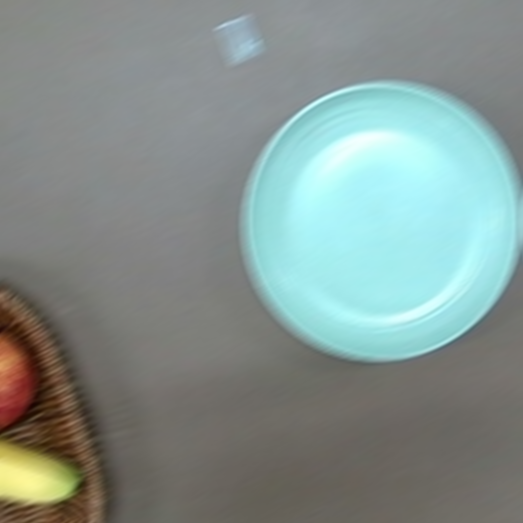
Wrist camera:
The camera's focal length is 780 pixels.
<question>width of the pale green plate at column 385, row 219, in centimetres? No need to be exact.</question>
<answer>From the image, the width of the pale green plate at column 385, row 219 is estimated at 20 centimeters.</answer>
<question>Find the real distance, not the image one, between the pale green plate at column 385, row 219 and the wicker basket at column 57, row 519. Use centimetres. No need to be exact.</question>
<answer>The estimated distance from the wicker basket at column 57, row 519 to the pale green plate at column 385, row 219 is 34 centimeters.</answer>
